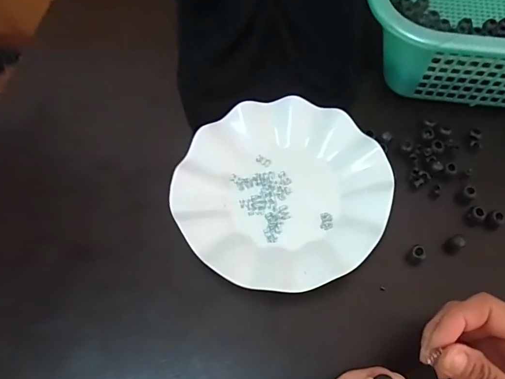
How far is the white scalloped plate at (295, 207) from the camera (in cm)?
33.8
